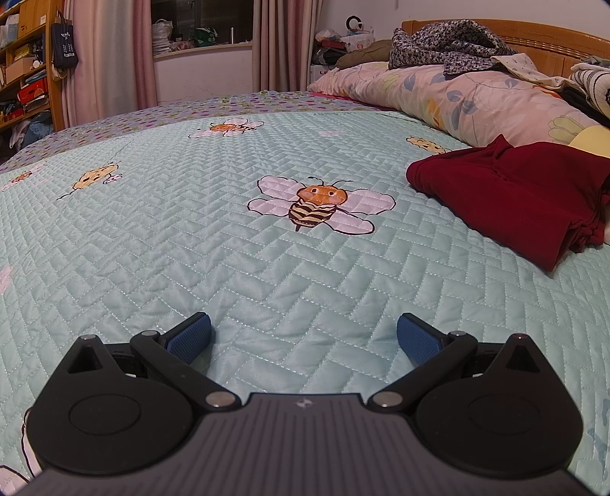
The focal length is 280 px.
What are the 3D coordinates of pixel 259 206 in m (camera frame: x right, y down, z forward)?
(-0.042, -0.038, 0.253)

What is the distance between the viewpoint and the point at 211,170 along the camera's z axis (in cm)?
33.5

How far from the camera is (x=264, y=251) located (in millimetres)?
196

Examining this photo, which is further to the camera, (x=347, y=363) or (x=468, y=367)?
(x=347, y=363)

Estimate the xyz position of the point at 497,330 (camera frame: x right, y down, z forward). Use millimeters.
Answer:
(111, 48, 133)

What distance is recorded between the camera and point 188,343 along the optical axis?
0.339 feet

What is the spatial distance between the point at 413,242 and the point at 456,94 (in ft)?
1.765

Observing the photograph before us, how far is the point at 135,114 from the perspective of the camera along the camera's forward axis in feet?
3.457

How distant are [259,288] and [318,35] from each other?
2.376 metres

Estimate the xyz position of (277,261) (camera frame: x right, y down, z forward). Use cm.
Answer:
(-1.8, 0.9, 18.6)

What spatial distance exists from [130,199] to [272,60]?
2178mm

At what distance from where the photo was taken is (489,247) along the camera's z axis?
0.204 meters

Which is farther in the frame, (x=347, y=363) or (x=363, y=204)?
(x=363, y=204)

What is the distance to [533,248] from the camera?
18.1 centimetres

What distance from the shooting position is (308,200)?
265 millimetres

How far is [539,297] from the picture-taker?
0.152m

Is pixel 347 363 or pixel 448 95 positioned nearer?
pixel 347 363

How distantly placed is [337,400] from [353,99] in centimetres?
121.0

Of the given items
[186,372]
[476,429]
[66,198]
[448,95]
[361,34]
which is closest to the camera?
[476,429]

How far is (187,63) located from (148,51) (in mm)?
354

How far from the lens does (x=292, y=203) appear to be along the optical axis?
26.1 centimetres

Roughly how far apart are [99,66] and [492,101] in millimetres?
2442

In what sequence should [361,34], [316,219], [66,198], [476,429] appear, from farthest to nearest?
[361,34] > [66,198] > [316,219] > [476,429]
